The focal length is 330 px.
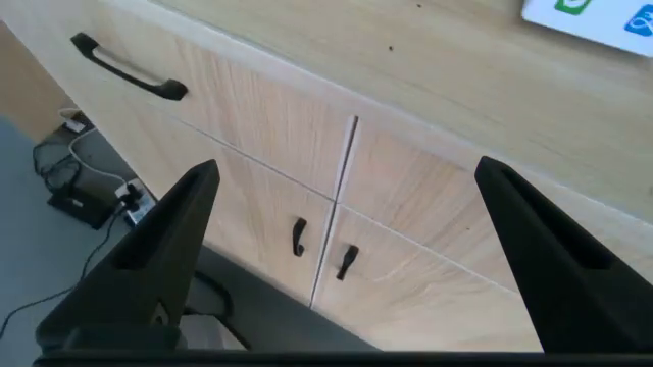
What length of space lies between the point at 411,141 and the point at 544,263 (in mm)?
136

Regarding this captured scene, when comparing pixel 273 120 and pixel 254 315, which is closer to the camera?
pixel 273 120

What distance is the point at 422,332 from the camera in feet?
2.047

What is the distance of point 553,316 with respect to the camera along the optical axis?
82 millimetres

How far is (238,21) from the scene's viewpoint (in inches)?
8.88

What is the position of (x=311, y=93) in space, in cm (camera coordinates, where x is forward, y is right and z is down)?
(21.9, -0.9, -5.9)

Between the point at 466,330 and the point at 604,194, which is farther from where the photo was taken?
the point at 466,330

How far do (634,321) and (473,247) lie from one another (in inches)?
9.15

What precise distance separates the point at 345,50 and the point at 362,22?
0.109 feet

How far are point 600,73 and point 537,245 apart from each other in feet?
0.784

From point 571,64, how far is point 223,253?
0.943m

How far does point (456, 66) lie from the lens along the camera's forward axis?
23.1cm

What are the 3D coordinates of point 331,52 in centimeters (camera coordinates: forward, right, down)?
(22.3, 0.4, -8.7)

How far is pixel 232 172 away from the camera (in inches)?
16.50

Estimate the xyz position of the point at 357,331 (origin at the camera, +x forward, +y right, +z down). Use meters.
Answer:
(0.958, 0.094, 0.429)

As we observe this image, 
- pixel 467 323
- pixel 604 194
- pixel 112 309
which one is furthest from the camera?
pixel 467 323

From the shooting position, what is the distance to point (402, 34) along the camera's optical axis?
240 millimetres

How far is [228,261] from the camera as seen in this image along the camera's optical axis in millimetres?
1044

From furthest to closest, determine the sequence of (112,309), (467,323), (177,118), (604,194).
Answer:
(467,323) → (177,118) → (604,194) → (112,309)

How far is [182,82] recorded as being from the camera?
29.1cm

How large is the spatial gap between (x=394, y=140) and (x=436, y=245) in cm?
14.2

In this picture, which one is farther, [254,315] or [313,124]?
[254,315]

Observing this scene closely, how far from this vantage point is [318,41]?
226 mm
